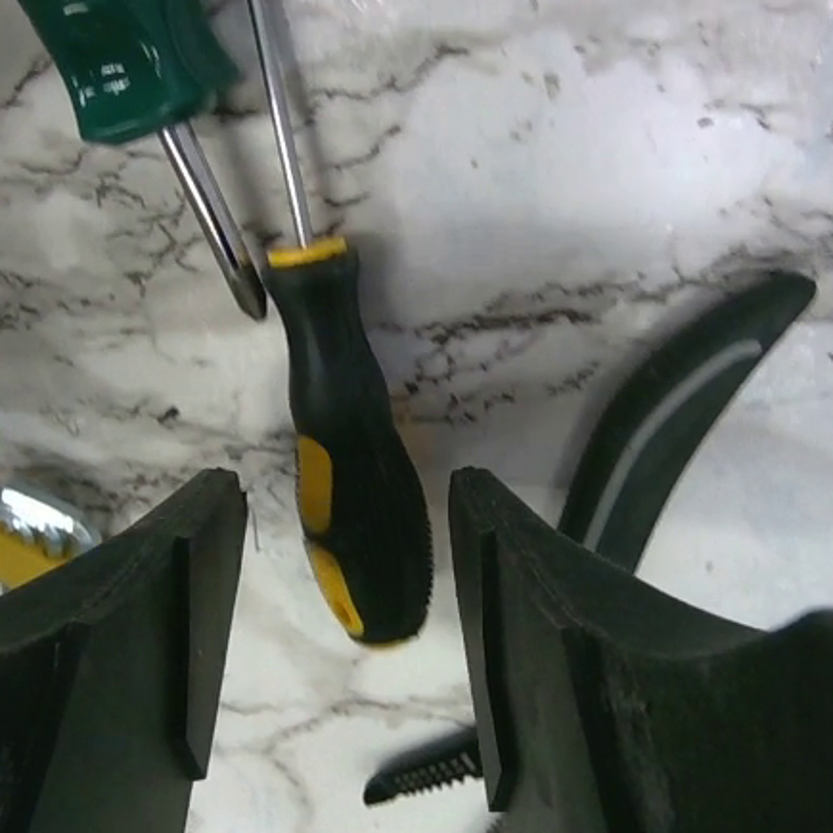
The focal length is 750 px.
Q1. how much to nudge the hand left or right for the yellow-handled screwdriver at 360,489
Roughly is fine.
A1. right by 3mm

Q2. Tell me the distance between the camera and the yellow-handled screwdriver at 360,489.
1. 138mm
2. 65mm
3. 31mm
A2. 1

